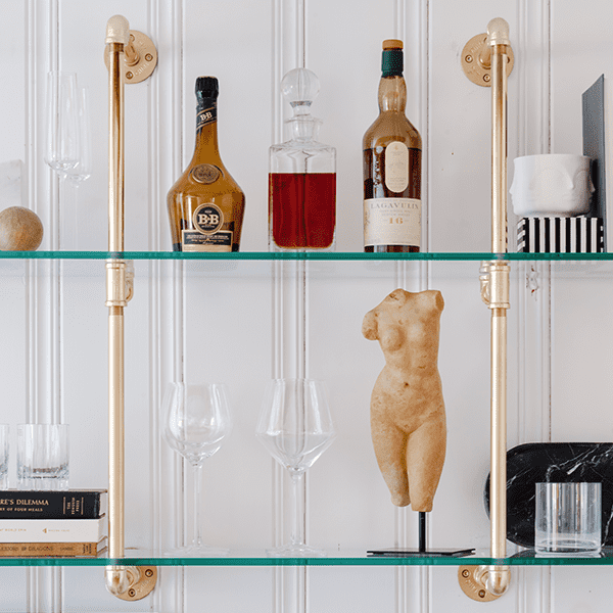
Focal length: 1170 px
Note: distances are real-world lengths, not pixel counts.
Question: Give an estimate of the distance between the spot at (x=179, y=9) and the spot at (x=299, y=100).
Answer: 0.25 m

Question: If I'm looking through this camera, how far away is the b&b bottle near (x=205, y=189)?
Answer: 1.64 m

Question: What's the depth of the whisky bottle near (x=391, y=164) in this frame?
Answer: 1.61 m

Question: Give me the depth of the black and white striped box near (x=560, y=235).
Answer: 1.61 m

